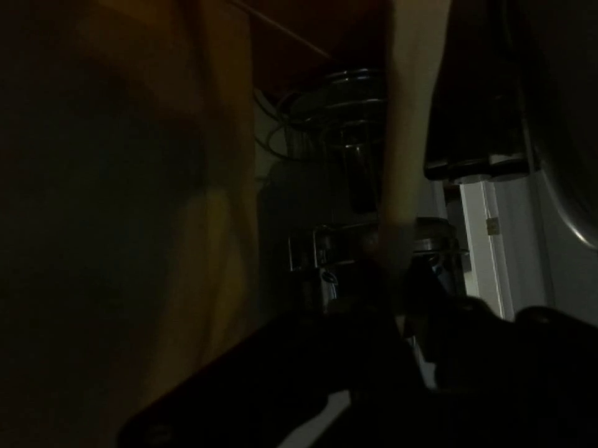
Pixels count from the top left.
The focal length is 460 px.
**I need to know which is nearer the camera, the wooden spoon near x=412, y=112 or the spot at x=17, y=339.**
wooden spoon near x=412, y=112

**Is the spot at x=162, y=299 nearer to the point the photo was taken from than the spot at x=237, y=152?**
Yes.

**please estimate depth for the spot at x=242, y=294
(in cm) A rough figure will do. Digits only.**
26

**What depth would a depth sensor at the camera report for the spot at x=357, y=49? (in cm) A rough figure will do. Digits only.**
36

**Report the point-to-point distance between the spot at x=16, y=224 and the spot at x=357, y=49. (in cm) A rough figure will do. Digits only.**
28

